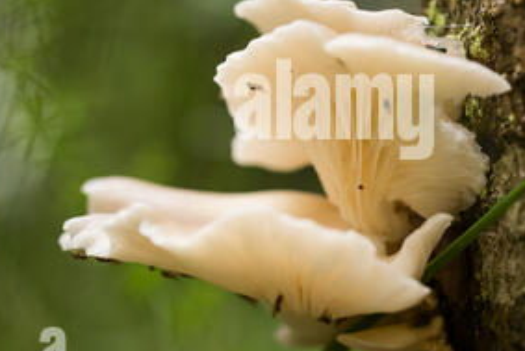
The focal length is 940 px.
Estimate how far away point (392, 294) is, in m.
0.172
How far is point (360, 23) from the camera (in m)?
0.181
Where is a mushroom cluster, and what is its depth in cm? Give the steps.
Position in the image: (349, 169)
Endpoints: (175, 273), (479, 65)
Size in the image = sqrt((479 - 175)^2 + (273 - 65)^2) = 368 px
True size ≈ 7.2 cm
Distance from the camera = focal length * true size / size in the image = 940 * 7.2 / 368 = 18.4 cm
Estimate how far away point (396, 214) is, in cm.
20.2
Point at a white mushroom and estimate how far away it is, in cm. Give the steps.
Position in the image: (256, 249)
Endpoints: (71, 220), (427, 290)
Size in the image = sqrt((427 - 71)^2 + (290 - 220)^2) = 363 px
True size ≈ 6.9 cm
Distance from the camera = focal length * true size / size in the image = 940 * 6.9 / 363 = 17.9 cm
